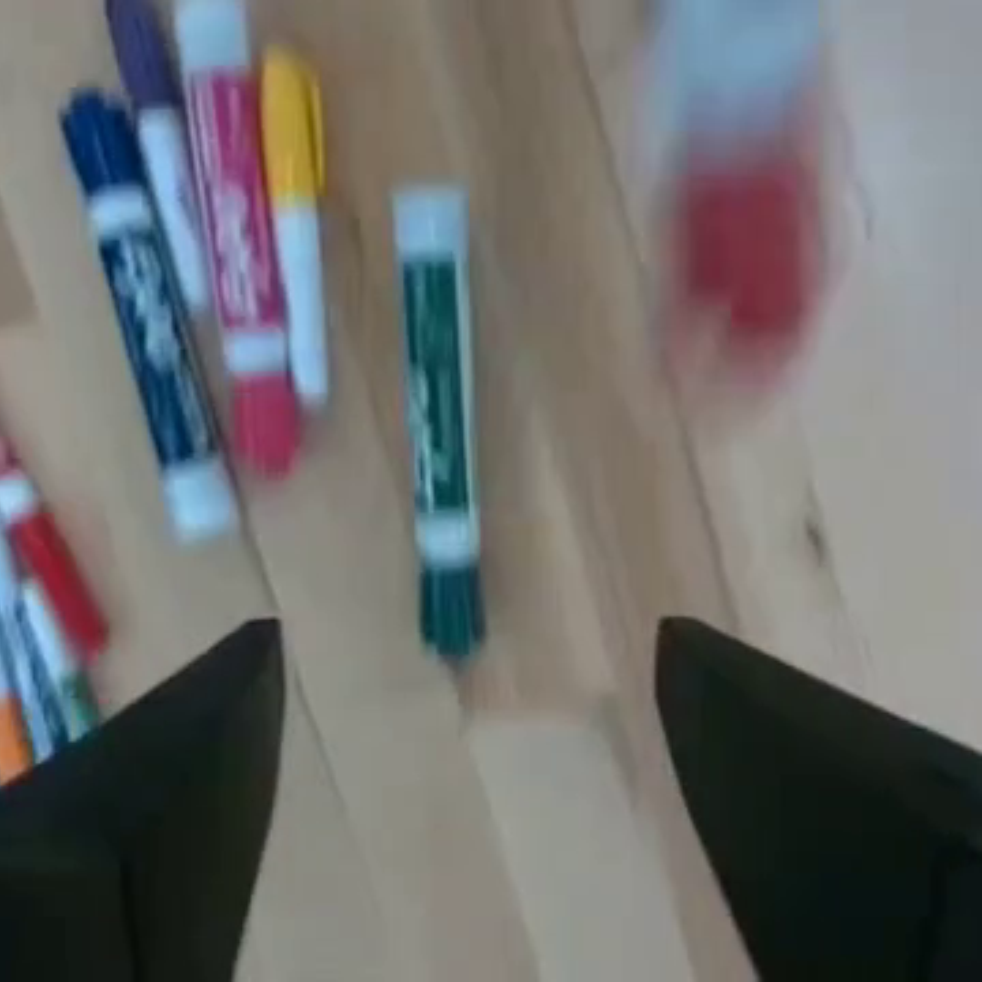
Identify whether the red marker at (39, 544) is left or right of the gripper in the image.
[1] right
[2] left
[2] left

Please report the distance between the fingertips and the blue marker at (94, 121).
[1] 19 cm
[2] 32 cm
[1] 19 cm

How far ahead of your fingertips is the red marker at (39, 544), counting only the way the gripper faces?
[1] 14 cm
[2] 39 cm
[3] 24 cm
[1] 14 cm

